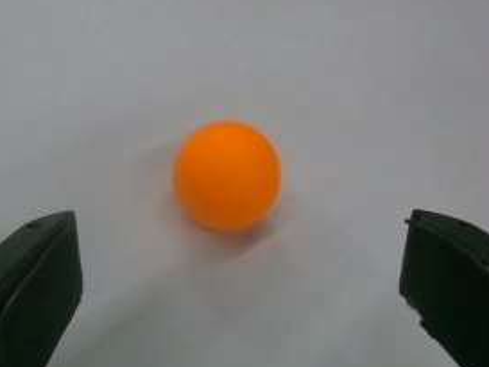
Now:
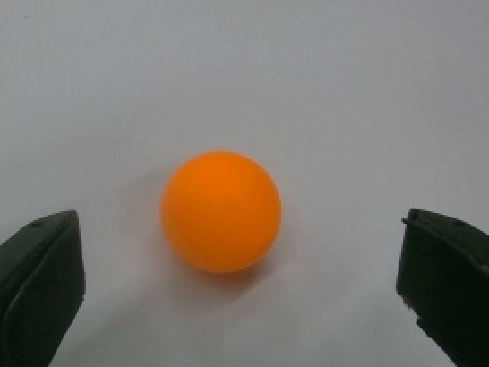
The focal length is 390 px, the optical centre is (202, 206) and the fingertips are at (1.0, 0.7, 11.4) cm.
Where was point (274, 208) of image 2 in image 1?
[275, 171]
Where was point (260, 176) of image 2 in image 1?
[263, 143]
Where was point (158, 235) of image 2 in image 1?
[169, 200]
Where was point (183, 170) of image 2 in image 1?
[193, 138]
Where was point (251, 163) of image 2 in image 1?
[255, 132]
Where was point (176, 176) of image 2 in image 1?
[187, 143]
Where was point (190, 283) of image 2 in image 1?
[198, 247]
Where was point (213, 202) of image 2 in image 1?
[221, 164]
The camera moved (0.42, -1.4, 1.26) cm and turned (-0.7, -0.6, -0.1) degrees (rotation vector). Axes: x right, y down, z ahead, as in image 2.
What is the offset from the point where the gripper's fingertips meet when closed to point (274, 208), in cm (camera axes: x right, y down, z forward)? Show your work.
In image 1: (275, 171)
Lens distortion: small
With the camera's turn undone = (275, 171) rotated by (0.7, 0.6, 0.1) degrees = (279, 166)
Shift in y = 166 − 208 = -42 px
Pixels from centre = 166 − 206 = -40 px
Depth = (focal length × move down − pixels from centre × move ahead) ÷ shift = (390 × (-1.4) − (-40) × 1.26) ÷ (-42) = (-546 − (-50.4)) ÷ (-42) = -495.6 ÷ (-42) = 11.8 cm
Right of the camera = (x − centre x) × depth ÷ focal length = (274 − 202) × 11.8 ÷ 390 = 2.2 cm
Down from the camera = (y − centre y) × depth ÷ focal length = (208 − 206) × 11.8 ÷ 390 = 0.1 cm
From the fingertips = (right, down, depth) − fingertips = (2.2, 0.1, 11.8) − (1.0, 0.7, 11.4) = (1.2, -0.6, 0.4) cm
Is that point where the fingertips would close? maybe
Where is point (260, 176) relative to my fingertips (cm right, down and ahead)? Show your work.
In image 1: (263, 143)
Lens distortion: small
With the camera's turn undone = (263, 143) rotated by (0.7, 0.6, 0.1) degrees = (267, 138)
Shift in y = 138 − 176 = -38 px
Pixels from centre = 138 − 206 = -68 px
Depth = (focal length × move down − pixels from centre × move ahead) ÷ shift = (390 × (-1.4) − (-68) × 1.26) ÷ (-38) = (-546 − (-85.68)) ÷ (-38) = -460.32 ÷ (-38) = 12.1 cm
Right of the camera = (x − centre x) × depth ÷ focal length = (260 − 202) × 12.1 ÷ 390 = 1.8 cm
Down from the camera = (y − centre y) × depth ÷ focal length = (176 − 206) × 12.1 ÷ 390 = -0.9 cm
From the fingertips = (right, down, depth) − fingertips = (1.8, -0.9, 12.1) − (1.0, 0.7, 11.4) = (0.8, -1.6, 0.7) cm
Is that point where the fingertips would close? maybe
